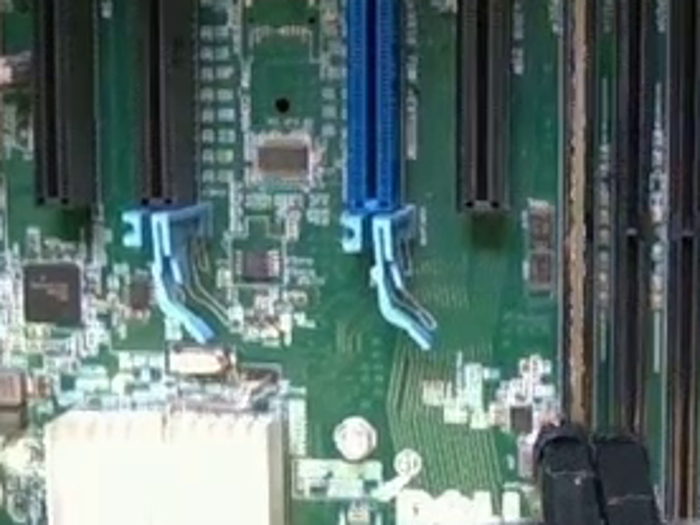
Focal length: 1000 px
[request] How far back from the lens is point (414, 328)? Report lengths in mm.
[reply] 180 mm.
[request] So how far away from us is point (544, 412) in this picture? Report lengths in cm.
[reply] 19.5 cm.
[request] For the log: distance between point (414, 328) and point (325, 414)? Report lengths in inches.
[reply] 1.3 in.
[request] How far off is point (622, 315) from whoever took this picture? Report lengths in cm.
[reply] 18.7 cm.
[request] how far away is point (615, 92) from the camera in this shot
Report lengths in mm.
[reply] 181 mm.
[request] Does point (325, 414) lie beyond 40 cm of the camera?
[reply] No.
